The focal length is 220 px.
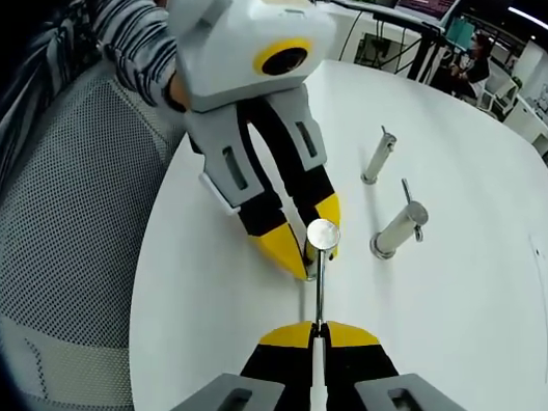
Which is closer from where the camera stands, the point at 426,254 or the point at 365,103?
the point at 426,254

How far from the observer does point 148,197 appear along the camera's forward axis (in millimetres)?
243

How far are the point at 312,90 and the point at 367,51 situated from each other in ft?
7.705

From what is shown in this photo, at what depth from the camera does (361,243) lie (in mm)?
187

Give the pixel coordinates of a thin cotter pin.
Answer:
[317,295]

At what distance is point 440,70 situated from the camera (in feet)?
4.411

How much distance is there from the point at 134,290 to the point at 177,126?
9.11 inches

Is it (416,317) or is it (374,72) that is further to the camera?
(374,72)

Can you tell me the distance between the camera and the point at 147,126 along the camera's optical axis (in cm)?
24.5

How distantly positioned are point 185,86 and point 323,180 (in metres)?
0.107

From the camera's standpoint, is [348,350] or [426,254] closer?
[348,350]

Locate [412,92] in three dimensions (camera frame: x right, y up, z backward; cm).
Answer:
(29.6, 26.5, -37.4)

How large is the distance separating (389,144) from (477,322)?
215mm

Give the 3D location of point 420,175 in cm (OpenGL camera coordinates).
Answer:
(18.6, 4.3, -23.5)

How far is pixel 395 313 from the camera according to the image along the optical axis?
15.0cm

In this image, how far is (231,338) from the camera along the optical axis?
0.145 m

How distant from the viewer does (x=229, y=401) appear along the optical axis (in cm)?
4.3

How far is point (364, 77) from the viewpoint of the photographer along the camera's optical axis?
388 millimetres
